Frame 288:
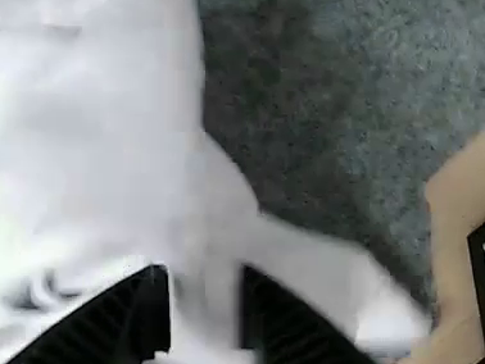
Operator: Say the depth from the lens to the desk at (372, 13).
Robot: 10.2 inches
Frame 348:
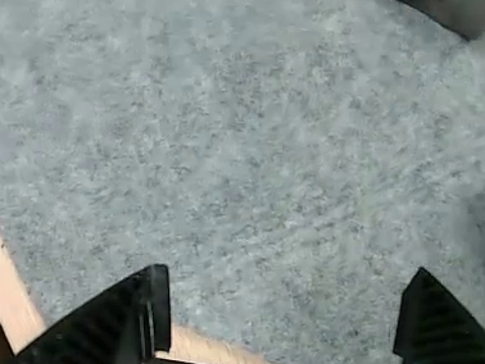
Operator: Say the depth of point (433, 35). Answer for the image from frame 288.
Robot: 10.3 inches
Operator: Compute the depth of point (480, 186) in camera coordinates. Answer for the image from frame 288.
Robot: 10.7 inches
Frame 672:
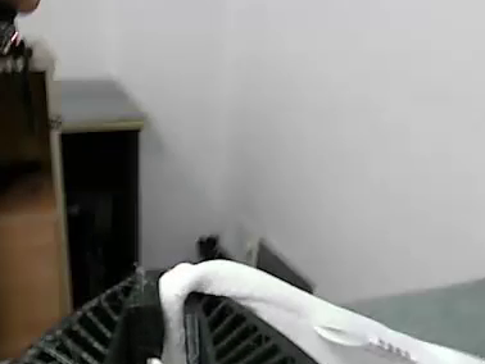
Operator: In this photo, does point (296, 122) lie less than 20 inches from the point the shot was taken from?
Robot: no
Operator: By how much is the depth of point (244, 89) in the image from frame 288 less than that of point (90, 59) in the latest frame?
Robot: 49.7 inches
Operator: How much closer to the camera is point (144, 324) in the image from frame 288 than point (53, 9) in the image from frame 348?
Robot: 4.0 inches
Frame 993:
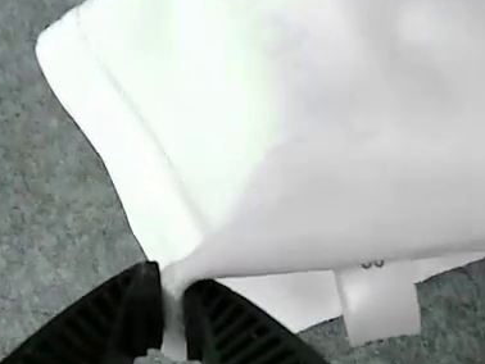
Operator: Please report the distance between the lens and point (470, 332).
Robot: 7.1 inches
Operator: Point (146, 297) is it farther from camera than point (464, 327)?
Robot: no
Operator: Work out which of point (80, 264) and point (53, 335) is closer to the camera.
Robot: point (53, 335)
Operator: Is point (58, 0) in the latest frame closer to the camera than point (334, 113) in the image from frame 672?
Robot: yes
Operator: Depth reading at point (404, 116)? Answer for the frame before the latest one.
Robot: 40.0 inches
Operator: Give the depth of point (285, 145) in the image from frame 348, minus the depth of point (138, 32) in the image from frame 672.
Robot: -51.2 inches
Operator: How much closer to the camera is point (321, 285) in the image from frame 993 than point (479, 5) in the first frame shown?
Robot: 3.1 inches
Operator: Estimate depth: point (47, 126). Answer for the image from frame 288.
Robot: 9.5 inches
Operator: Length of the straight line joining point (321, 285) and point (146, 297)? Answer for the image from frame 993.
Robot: 3.0 inches
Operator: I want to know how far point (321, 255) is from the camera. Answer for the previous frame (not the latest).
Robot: 52.3 inches
